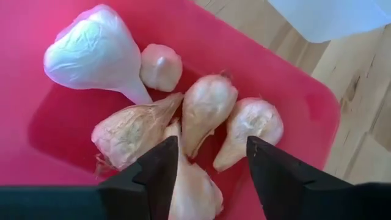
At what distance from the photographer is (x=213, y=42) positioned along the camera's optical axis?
0.123 meters

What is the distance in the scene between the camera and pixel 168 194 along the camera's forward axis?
83mm

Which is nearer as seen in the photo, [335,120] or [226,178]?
[335,120]

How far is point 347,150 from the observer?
203 millimetres

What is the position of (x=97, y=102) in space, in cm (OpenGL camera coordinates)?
(-7.3, 0.7, -14.6)

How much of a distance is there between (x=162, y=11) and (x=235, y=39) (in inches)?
1.81

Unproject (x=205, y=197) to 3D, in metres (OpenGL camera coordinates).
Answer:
(0.006, -0.056, -0.128)

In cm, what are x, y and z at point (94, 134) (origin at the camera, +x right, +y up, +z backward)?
(-6.1, -1.4, -11.7)

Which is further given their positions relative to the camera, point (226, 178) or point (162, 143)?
point (226, 178)

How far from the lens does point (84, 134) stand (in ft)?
0.469

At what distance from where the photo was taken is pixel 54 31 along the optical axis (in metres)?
0.144

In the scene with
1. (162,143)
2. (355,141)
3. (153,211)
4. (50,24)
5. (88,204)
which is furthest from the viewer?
(355,141)

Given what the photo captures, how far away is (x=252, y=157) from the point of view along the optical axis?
9.6 centimetres

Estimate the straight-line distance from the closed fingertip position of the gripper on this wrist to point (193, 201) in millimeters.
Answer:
41

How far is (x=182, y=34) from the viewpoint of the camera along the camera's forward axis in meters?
0.128

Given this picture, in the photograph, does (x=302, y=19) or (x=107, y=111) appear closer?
(x=107, y=111)

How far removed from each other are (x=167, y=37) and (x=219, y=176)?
117mm

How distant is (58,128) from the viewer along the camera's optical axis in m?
0.139

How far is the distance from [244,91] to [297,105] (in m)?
0.038

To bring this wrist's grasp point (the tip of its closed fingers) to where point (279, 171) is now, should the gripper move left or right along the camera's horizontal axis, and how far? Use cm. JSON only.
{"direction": "right", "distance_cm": 2.0}

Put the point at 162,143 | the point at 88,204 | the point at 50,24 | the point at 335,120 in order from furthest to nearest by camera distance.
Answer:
1. the point at 50,24
2. the point at 335,120
3. the point at 162,143
4. the point at 88,204

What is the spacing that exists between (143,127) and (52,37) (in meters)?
0.100

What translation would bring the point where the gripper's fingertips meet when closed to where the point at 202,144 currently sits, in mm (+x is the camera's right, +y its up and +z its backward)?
(-5, -8, -54)

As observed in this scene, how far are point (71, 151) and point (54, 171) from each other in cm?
1.7

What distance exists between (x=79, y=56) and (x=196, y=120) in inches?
3.12

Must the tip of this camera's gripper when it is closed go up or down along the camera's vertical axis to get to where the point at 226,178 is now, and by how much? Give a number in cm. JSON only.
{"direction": "down", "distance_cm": 3.7}

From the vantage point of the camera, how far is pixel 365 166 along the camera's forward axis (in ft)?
0.682
